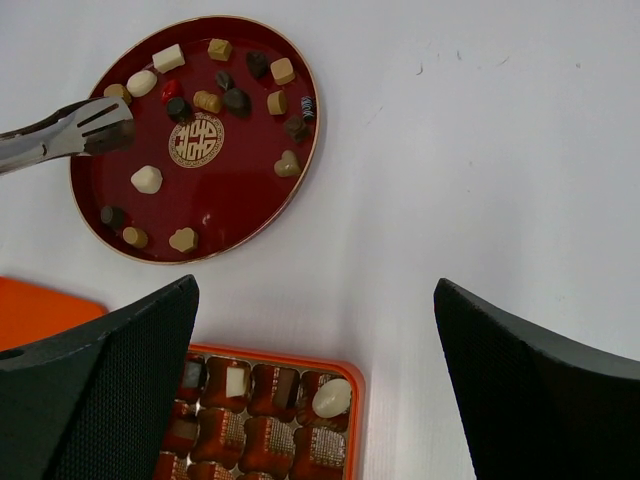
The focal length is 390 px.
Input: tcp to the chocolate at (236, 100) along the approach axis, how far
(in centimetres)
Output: approximately 31.4 centimetres
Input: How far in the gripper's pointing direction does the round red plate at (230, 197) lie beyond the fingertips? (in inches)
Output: approximately 8.8 inches
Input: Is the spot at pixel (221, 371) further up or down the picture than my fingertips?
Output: down
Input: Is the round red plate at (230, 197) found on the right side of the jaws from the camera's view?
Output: no
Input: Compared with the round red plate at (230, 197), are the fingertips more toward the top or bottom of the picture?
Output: bottom
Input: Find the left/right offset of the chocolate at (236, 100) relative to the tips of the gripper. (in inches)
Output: left: 3.7 inches
